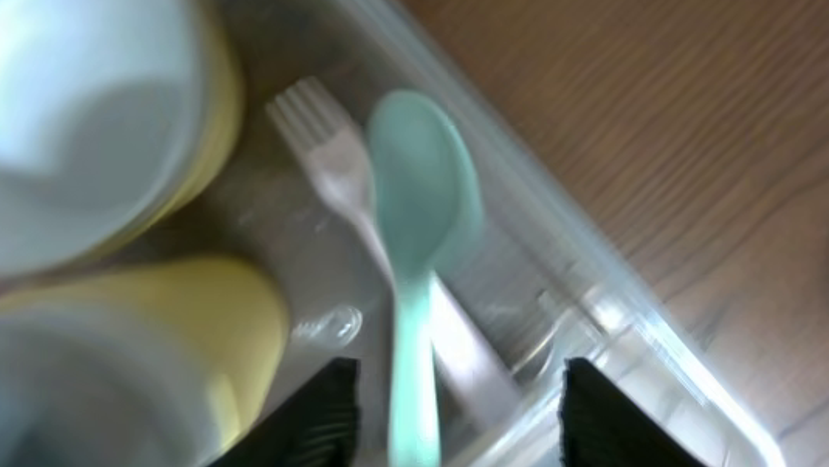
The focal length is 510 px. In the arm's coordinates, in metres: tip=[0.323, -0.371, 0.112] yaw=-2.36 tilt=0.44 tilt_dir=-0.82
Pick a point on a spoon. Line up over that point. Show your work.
Spoon: at (428, 205)
Spot straight below the gripper: (443, 284)
Error right in the picture ≈ -0.006 m
Error up in the picture ≈ 0.033 m
Picture right, in the arm's axes = (cos(yaw), sin(yaw)) = (cos(-2.36), sin(-2.36)) = (-0.710, -0.704)
Picture up, in the arm's axes = (-sin(yaw), cos(yaw)) = (0.704, -0.710)
Move = error right · picture right + error up · picture up = -0.006 · (-0.710, -0.704) + 0.033 · (0.704, -0.710) = (0.027, -0.019) m
New position = tip + move = (0.323, -0.371) + (0.027, -0.019) = (0.350, -0.390) m
Length of the move = √(0.027² + (-0.019)²) = 0.033 m
Lined up before moving (within 0.02 m)? 0.033 ≥ 0.02, so no
